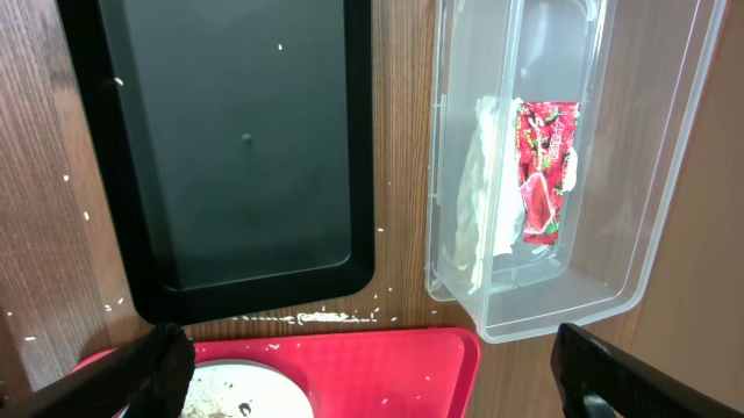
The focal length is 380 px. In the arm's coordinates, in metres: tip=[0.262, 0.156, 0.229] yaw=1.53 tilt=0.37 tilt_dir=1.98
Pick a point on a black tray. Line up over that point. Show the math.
Black tray: at (228, 110)
Spot straight below the gripper: (277, 168)
Error right in the image ≈ -0.034 m
Error up in the image ≈ 0.047 m
Image right, in the arm's axes = (cos(yaw), sin(yaw)) = (cos(1.53), sin(1.53)) = (0.041, 0.999)
Image up, in the arm's axes = (-sin(yaw), cos(yaw)) = (-0.999, 0.041)
Move = error right * image right + error up * image up = -0.034 * (0.041, 0.999) + 0.047 * (-0.999, 0.041) = (-0.048, -0.032) m
Goal = tip + move = (0.262, 0.156) + (-0.048, -0.032) = (0.214, 0.124) m
Distance to move = sqrt((-0.048)^2 + (-0.032)^2) = 0.058 m
Already lined up (within 0.02 m)? 0.058 >= 0.02, so no
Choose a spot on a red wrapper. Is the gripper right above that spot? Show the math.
Red wrapper: at (546, 117)
Spot straight below the gripper: (277, 168)
Error right in the image ≈ 0.232 m
Error up in the image ≈ 0.043 m
Image right, in the arm's axes = (cos(yaw), sin(yaw)) = (cos(1.53), sin(1.53)) = (0.041, 0.999)
Image up, in the arm's axes = (-sin(yaw), cos(yaw)) = (-0.999, 0.041)
Move = error right * image right + error up * image up = 0.232 * (0.041, 0.999) + 0.043 * (-0.999, 0.041) = (-0.033, 0.234) m
Goal = tip + move = (0.262, 0.156) + (-0.033, 0.234) = (0.229, 0.390) m
Distance to move = sqrt((-0.033)^2 + 0.234^2) = 0.236 m
Lined up (within 0.02 m)? 0.236 >= 0.02, so no
